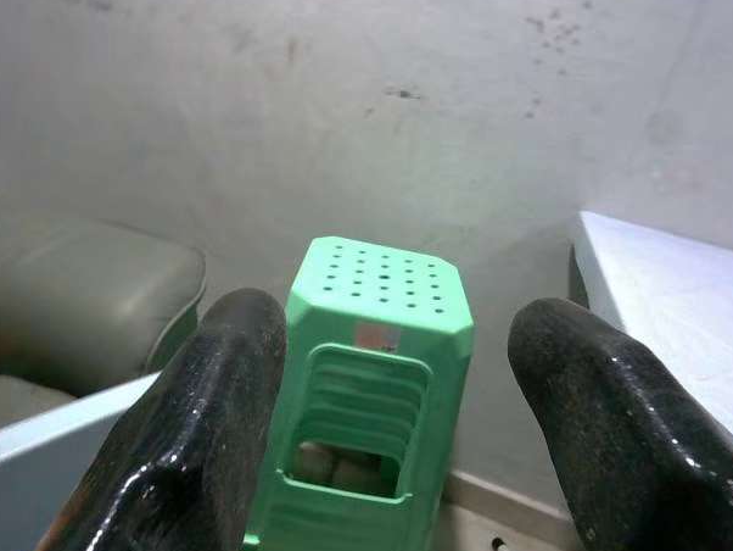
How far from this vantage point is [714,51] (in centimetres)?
79.1

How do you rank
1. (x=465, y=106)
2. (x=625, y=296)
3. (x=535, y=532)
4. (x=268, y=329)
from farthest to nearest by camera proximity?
(x=535, y=532) → (x=465, y=106) → (x=625, y=296) → (x=268, y=329)

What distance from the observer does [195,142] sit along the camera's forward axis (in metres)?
1.001

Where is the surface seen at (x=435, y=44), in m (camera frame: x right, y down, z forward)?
(0.116, -0.391, 0.834)

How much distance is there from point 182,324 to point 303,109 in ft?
1.524

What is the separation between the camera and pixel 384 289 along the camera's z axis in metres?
0.737

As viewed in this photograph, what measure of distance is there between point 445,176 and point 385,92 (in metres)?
0.182

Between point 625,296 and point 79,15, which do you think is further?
point 79,15

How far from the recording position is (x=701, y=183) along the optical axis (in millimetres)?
838

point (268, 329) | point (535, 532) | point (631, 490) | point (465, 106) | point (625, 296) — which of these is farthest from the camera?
point (535, 532)

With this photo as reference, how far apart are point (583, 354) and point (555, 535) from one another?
1214mm

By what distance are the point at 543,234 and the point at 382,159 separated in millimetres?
321

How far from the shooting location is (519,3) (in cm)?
79.8

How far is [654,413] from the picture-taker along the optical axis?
6.2 cm

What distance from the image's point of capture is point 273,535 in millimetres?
815

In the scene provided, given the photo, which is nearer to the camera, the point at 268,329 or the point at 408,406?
the point at 268,329

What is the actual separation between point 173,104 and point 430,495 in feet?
2.850

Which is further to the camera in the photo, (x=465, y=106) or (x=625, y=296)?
(x=465, y=106)

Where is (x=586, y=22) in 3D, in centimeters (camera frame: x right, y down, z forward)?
(35.5, -40.9, 79.6)

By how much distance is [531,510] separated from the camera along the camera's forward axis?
1.082m

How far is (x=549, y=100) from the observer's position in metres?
0.829

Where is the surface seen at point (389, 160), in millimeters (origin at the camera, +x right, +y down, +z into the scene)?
(42, -212, 908)

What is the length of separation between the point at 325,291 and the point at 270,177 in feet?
1.257
